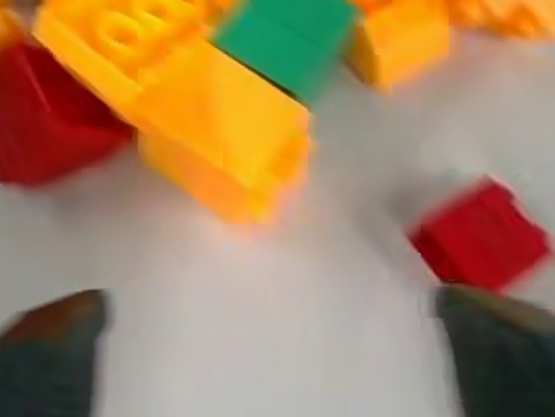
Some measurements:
estimated depth of the spot at pixel (193, 179) = 18.6 cm
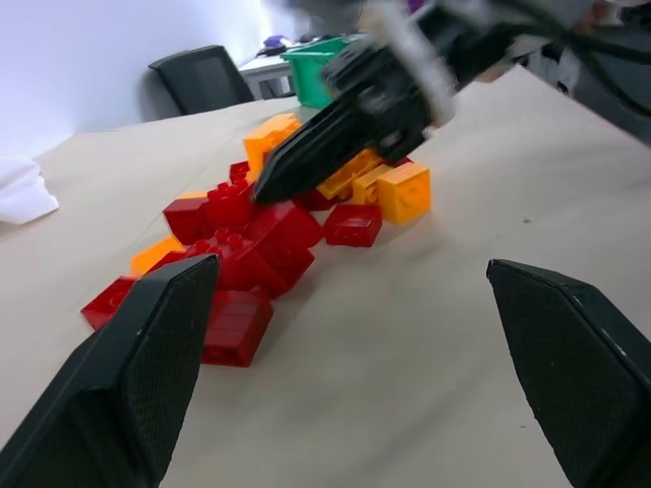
estimated depth of the spot at pixel (120, 447) = 6.1 cm
